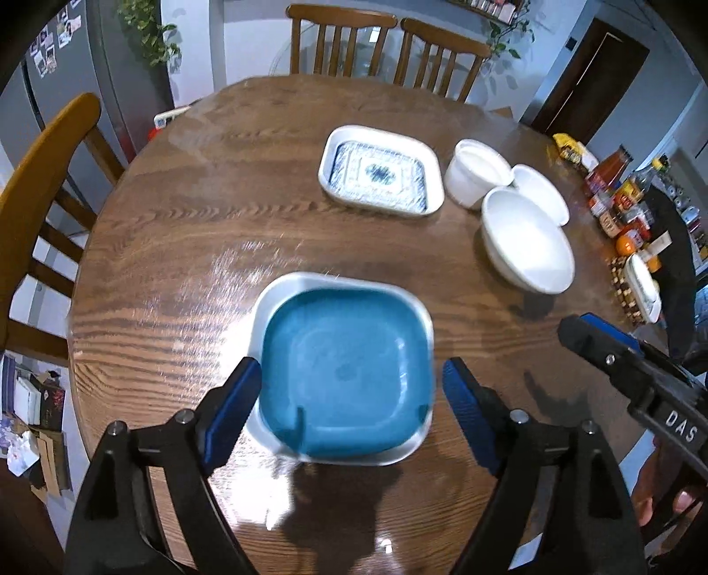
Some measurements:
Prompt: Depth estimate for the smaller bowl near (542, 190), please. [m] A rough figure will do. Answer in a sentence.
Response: The distance between the lens and the smaller bowl near (542, 190) is 0.35 m.

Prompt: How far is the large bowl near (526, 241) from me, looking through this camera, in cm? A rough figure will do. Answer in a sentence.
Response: From the lens, the large bowl near (526, 241) is about 30 cm away.

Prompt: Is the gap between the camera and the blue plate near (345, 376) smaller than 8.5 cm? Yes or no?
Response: No

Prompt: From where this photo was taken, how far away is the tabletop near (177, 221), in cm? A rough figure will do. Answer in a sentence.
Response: The tabletop near (177, 221) sits 25 cm from the camera.

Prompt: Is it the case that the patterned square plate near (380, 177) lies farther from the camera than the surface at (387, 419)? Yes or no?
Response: Yes

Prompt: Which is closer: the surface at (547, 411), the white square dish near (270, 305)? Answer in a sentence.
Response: Comparing how far the surface at (547, 411) and the white square dish near (270, 305) are from the camera, the nearer is the white square dish near (270, 305).

